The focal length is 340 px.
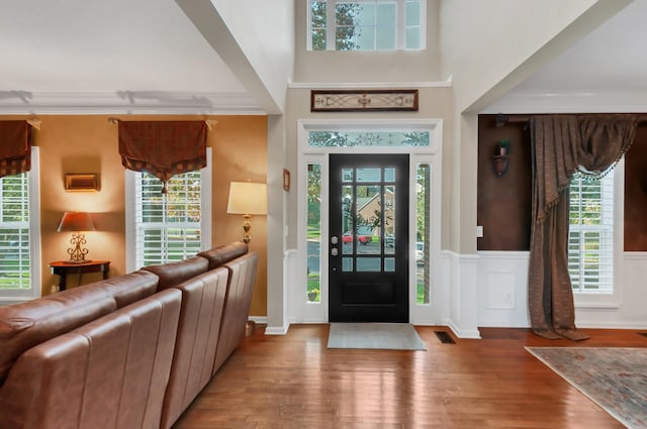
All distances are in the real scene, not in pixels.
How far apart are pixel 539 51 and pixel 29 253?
559 cm

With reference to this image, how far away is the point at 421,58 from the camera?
434 centimetres

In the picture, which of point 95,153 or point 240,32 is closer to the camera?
point 240,32

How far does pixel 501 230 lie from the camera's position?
3906 millimetres

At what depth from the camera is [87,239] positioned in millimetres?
4090

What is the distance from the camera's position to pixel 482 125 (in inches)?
154

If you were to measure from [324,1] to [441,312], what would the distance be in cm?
422

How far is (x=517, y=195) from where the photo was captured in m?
3.88

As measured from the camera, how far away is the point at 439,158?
392cm

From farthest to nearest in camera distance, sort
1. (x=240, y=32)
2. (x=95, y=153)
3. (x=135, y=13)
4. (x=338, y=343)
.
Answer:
(x=95, y=153) > (x=338, y=343) > (x=135, y=13) > (x=240, y=32)

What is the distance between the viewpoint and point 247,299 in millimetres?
3242

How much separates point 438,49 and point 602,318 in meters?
3.77

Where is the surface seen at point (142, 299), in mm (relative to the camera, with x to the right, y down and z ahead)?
(-942, 441, 1743)

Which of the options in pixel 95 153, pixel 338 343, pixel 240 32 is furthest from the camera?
pixel 95 153

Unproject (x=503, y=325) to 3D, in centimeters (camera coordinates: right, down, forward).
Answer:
(209, 129, 389)

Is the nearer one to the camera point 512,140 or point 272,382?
point 272,382

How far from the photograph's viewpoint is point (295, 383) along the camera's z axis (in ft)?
8.66

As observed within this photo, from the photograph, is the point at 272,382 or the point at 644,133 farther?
the point at 644,133

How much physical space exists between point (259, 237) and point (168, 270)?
6.76 feet

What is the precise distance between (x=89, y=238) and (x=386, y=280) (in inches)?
143

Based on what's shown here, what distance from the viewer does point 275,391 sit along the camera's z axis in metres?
2.52

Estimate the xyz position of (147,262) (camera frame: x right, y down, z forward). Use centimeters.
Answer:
(-218, 60, 414)

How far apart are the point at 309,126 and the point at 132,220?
95.8 inches
